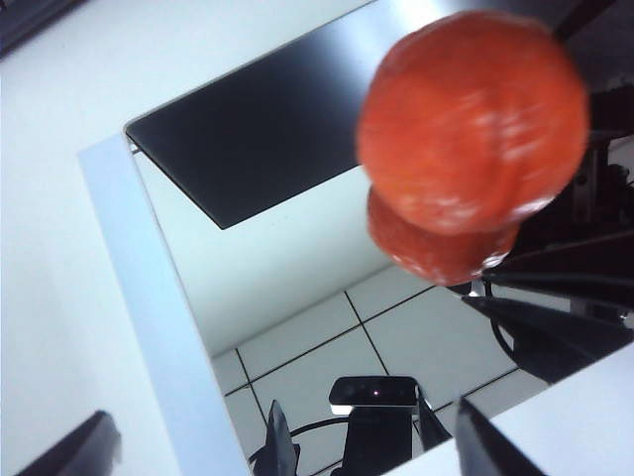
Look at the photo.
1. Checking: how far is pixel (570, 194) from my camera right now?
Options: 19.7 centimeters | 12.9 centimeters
19.7 centimeters
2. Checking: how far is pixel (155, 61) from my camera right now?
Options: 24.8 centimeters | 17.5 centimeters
24.8 centimeters
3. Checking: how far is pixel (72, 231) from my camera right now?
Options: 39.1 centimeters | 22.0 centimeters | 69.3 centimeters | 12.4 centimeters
22.0 centimeters
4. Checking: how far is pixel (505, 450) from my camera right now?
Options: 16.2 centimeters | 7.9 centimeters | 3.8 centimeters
7.9 centimeters
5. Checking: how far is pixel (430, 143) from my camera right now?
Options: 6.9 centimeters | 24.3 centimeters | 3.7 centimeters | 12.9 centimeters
12.9 centimeters
